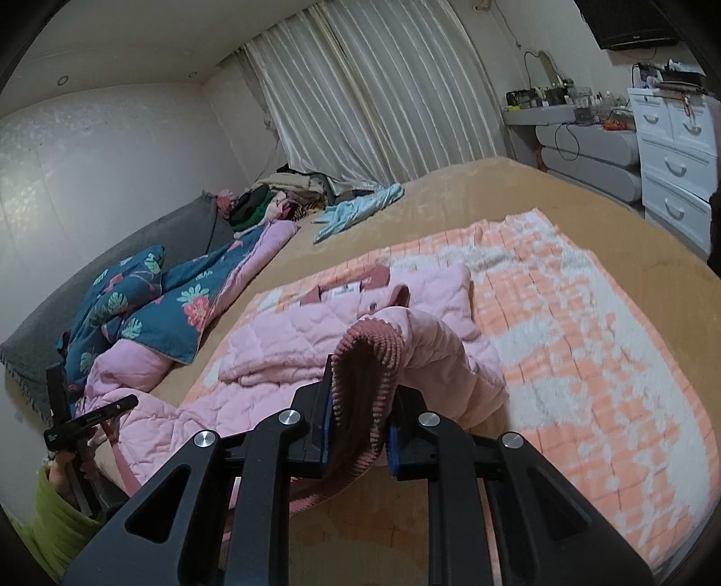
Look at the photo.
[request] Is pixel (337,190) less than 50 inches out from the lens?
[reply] no
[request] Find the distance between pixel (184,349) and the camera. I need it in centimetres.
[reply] approx. 80.3 centimetres
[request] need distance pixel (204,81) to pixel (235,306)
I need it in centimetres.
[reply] approx. 331.2 centimetres
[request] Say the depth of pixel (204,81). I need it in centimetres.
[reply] approx. 226.0 centimetres
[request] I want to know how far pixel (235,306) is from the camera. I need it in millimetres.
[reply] approx. 1037 millimetres
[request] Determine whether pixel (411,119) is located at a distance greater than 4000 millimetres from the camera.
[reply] no
